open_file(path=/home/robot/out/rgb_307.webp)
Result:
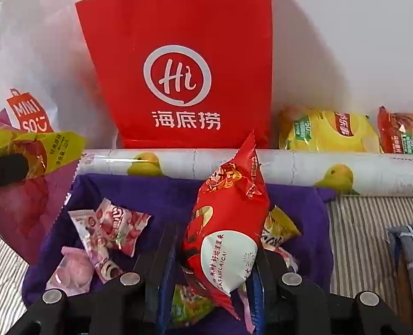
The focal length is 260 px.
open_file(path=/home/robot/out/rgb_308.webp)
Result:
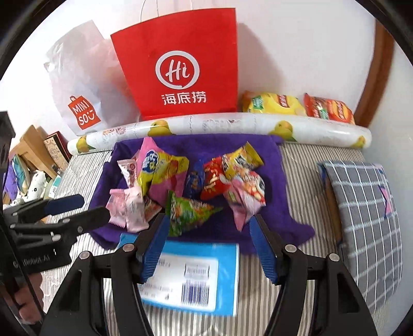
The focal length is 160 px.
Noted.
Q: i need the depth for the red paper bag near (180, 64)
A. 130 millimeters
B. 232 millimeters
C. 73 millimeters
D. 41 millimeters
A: B
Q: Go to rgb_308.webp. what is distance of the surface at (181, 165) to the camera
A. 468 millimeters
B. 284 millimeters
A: B
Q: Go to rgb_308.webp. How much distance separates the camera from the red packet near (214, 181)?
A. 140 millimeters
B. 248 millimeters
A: B
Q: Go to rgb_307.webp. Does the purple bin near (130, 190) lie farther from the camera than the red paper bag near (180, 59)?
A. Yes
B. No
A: A
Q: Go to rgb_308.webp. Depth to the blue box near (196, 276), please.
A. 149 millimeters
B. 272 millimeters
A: A
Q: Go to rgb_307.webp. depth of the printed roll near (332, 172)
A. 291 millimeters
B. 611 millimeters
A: A
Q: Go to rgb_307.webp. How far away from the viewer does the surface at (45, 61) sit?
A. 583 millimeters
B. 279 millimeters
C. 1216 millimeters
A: B
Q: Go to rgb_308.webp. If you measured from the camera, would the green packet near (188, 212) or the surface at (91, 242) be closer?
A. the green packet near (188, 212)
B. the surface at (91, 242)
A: A
